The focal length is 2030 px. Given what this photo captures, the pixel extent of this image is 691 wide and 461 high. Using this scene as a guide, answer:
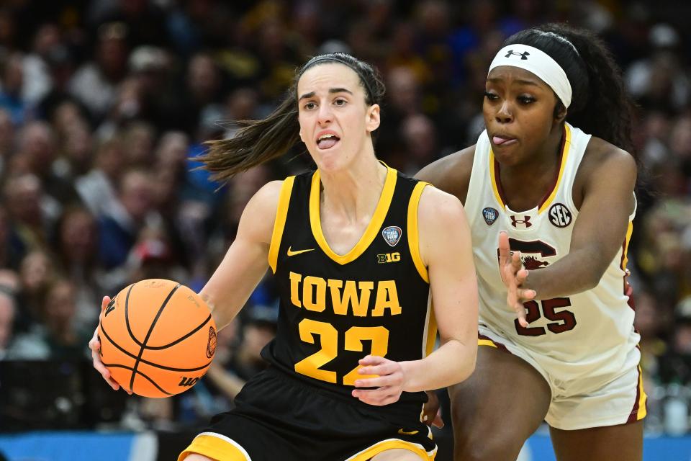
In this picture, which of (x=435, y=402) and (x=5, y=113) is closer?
(x=435, y=402)

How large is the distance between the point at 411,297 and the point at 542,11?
1582 centimetres

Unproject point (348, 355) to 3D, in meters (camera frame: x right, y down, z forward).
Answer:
(0.01, 0.44, 7.16)

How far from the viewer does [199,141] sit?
18469 mm

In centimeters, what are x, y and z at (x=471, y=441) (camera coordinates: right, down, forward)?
(48, 80, 770)

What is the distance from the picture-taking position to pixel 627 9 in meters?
24.3

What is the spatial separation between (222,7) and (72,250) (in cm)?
687

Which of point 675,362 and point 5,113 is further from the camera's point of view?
point 5,113

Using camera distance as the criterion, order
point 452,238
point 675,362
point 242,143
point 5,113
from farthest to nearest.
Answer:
point 5,113, point 675,362, point 242,143, point 452,238

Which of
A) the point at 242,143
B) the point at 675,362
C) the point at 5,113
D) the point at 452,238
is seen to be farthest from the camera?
the point at 5,113

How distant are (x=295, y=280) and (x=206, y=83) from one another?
12158 mm

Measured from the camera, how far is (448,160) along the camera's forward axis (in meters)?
8.47

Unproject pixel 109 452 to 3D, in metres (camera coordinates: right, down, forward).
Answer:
(-1.31, 1.23, 11.23)

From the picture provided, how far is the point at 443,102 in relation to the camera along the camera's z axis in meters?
20.9

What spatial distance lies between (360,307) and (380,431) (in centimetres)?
45

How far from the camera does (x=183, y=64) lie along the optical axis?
2014 cm

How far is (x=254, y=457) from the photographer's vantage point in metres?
6.89

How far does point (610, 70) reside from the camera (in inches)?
334

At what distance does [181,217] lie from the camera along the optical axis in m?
17.3

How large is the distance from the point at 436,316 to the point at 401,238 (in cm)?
30

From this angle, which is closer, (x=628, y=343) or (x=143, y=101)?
(x=628, y=343)

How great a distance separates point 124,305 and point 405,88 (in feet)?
41.6

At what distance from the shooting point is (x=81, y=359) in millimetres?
12305
